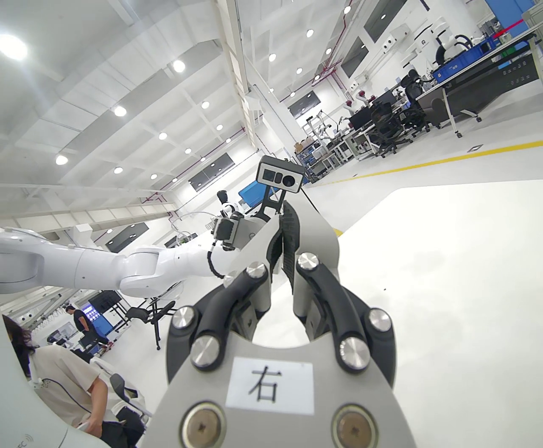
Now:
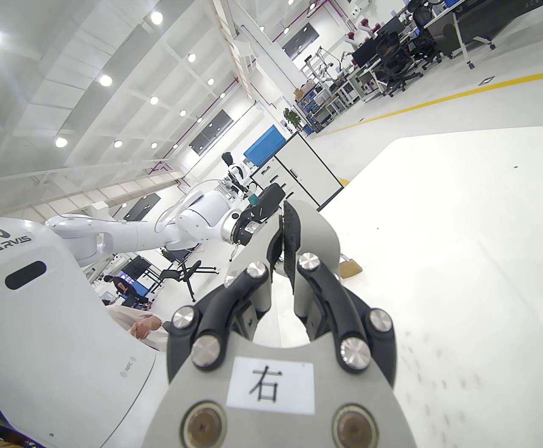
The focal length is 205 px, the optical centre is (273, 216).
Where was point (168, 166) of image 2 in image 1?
[163, 197]
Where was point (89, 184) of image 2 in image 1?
[79, 204]
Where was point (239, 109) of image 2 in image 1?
[241, 154]
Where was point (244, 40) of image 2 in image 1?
[255, 96]
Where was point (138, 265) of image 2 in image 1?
[108, 297]
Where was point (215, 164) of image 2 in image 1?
[210, 202]
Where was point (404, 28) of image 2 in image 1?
[396, 101]
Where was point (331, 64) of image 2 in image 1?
[329, 126]
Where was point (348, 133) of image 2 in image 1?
[342, 186]
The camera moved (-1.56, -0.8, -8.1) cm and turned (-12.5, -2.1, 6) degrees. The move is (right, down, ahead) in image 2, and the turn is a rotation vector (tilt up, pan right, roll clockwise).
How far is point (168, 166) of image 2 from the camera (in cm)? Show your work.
In image 1: (163, 197)
Lens distortion: small
Corrected for the turn = (163, 197) rotated by (12.5, 2.1, -6) degrees = (165, 163)
Disparity in x = 165 - 168 = -3 px, too small to triangulate
Depth ≈ 606.1 cm
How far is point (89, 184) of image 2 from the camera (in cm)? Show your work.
In image 1: (79, 204)
Lens distortion: too large to triangulate
Depth ≈ 455.3 cm
